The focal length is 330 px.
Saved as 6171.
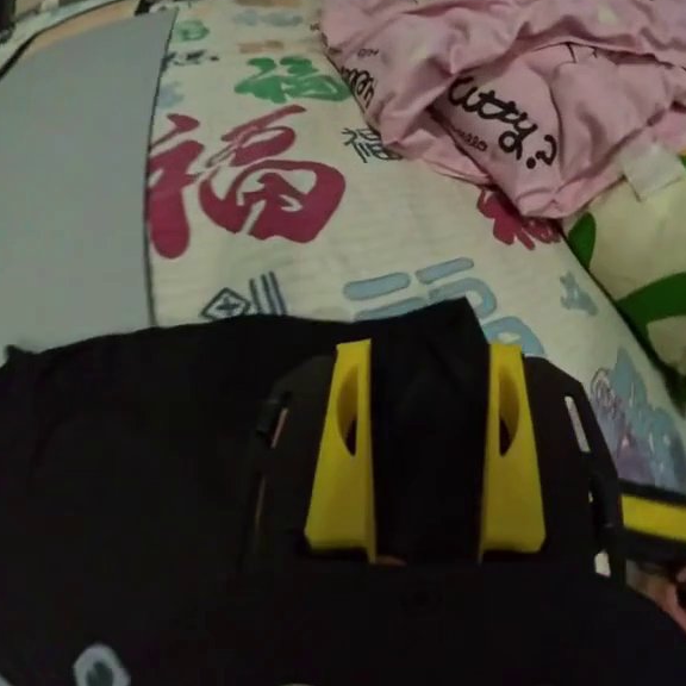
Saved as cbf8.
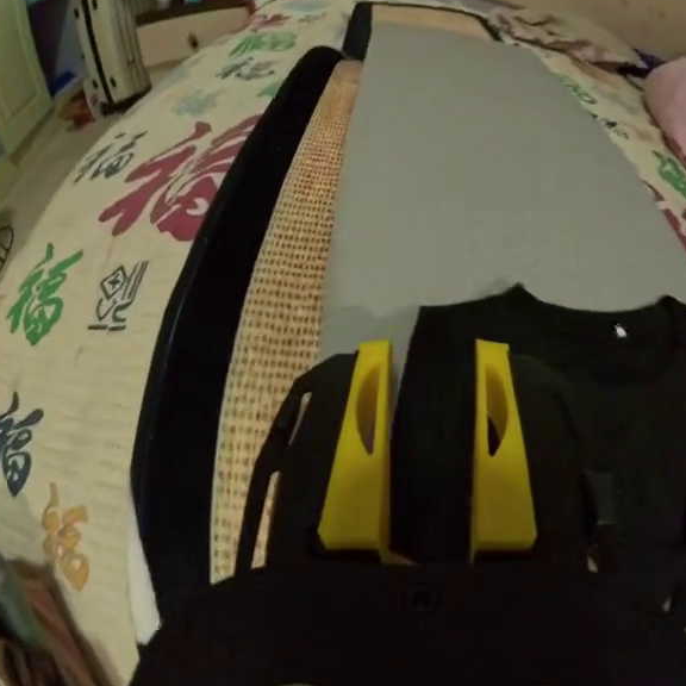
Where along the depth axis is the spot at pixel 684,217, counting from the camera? 33.8cm
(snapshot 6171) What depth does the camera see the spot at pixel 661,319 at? 25.9cm
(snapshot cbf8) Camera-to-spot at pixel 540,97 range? 47.4cm
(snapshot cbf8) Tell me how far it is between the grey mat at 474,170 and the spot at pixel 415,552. 38.9cm
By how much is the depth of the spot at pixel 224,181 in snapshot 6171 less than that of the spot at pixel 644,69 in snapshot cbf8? 30.5cm
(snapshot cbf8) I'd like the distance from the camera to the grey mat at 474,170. 34.2cm
